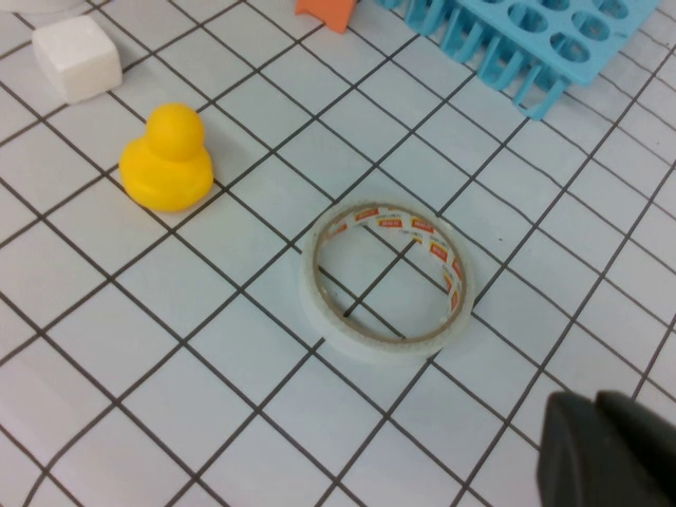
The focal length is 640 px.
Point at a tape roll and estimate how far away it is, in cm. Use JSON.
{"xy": [412, 221], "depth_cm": 35.6}
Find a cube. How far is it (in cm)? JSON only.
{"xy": [78, 58], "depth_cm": 33.6}
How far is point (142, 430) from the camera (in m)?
0.282
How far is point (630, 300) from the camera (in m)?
0.382
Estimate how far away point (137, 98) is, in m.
0.368
